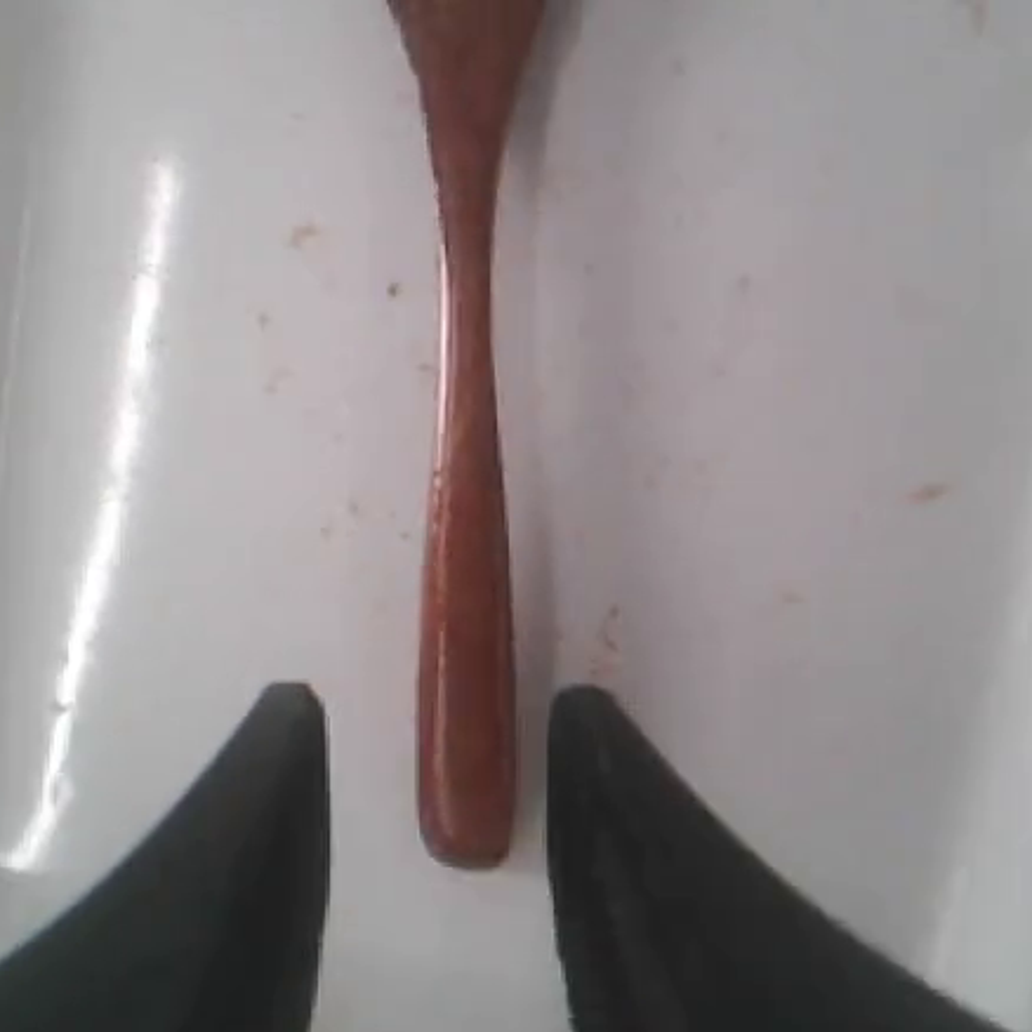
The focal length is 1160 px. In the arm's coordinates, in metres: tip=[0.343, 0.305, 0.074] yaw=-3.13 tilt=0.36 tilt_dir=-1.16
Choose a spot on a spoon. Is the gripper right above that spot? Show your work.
Spoon: pixel (467, 45)
Spot straight below the gripper: (457, 750)
Offset right in the picture ≈ -0.002 m
Offset up in the picture ≈ 0.093 m
Picture right, in the arm's axes = (cos(yaw), sin(yaw)) = (cos(-3.13), sin(-3.13)) = (-1.000, -0.012)
Picture up, in the arm's axes = (-sin(yaw), cos(yaw)) = (0.012, -1.000)
Move = offset right × picture right + offset up × picture up = -0.002 × (-1.000, -0.012) + 0.093 × (0.012, -1.000) = (0.003, -0.093) m
Target = tip + move = (0.343, 0.305) + (0.003, -0.093) = (0.346, 0.212) m
Length of the move = √(0.003² + (-0.093)²) = 0.093 m
Lined up (within 0.02 m)? 0.093 ≥ 0.02, so no
